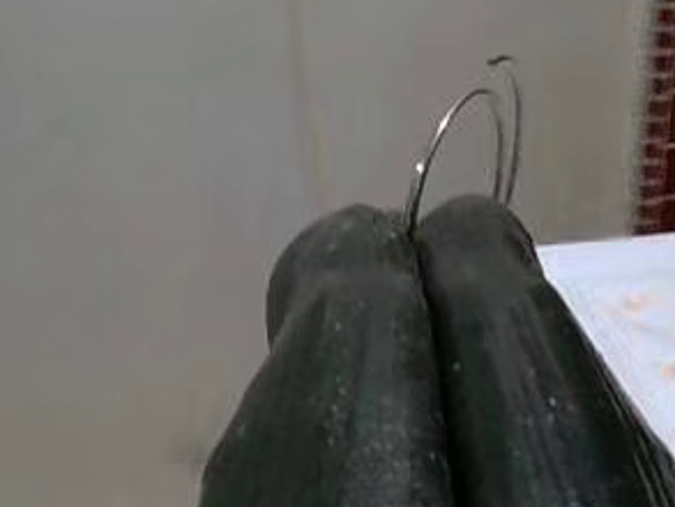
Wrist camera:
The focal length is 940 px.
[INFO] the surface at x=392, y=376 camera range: 6.8 cm
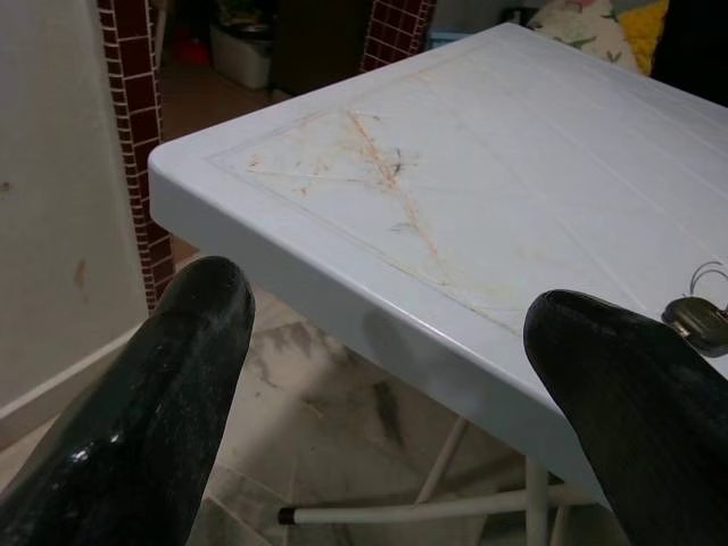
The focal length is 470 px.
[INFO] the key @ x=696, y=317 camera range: 25.2 cm
